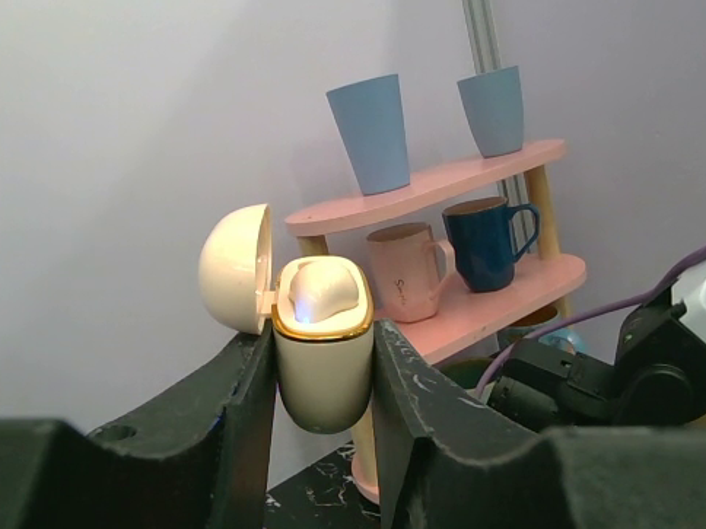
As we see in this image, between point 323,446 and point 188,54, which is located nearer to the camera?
point 188,54

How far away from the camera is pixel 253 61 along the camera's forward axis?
28.53 inches

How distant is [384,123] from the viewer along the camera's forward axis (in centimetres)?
65.1

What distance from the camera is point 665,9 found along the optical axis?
72.8 cm

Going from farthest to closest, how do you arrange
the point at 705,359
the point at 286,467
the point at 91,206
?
the point at 286,467 → the point at 91,206 → the point at 705,359

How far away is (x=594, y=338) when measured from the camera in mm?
955

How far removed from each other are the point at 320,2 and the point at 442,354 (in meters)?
0.505

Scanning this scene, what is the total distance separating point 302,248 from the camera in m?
0.623

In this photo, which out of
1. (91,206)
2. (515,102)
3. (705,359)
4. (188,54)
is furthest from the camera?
(515,102)

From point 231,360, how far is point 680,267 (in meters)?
0.373

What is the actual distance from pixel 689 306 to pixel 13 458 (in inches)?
15.00

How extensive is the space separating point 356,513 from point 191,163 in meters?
0.470

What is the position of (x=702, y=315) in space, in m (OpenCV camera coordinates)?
(0.203, 0.030, 0.337)

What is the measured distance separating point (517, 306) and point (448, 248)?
116 millimetres

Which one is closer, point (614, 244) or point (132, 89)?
point (132, 89)

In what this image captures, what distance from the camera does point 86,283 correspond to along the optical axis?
24.55 inches

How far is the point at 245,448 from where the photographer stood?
85mm

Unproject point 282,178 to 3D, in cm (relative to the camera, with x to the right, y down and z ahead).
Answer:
(-9.6, -11.6, 76.0)

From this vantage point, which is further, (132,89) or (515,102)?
(515,102)

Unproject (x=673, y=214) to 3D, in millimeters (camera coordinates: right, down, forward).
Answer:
(440, -68, 794)

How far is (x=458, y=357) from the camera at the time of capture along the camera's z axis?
777 mm

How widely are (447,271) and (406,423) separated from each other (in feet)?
1.953

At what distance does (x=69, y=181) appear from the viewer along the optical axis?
60.6 cm
